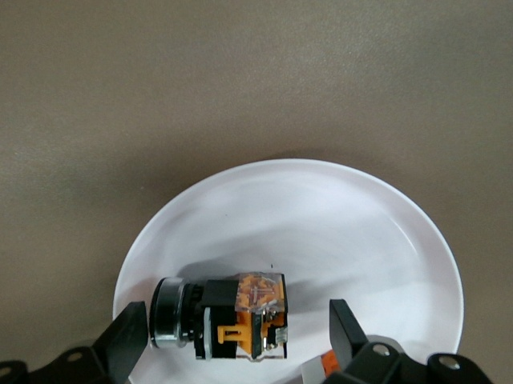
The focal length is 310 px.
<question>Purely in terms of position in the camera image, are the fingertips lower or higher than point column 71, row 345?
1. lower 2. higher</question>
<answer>2</answer>
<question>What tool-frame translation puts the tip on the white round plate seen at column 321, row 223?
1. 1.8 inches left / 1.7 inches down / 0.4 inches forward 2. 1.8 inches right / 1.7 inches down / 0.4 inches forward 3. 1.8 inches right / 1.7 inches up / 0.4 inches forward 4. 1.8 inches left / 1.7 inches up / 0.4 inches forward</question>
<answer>3</answer>
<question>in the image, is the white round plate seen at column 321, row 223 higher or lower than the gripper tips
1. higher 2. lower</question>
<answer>1</answer>
